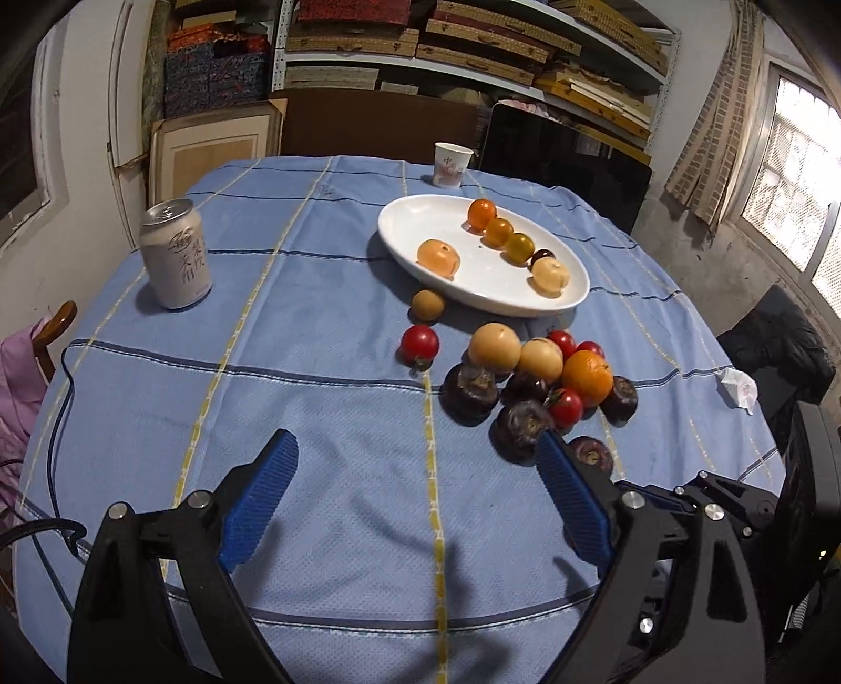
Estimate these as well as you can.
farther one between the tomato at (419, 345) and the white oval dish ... The white oval dish.
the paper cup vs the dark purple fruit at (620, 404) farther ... The paper cup.
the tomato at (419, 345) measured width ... 2.8 centimetres.
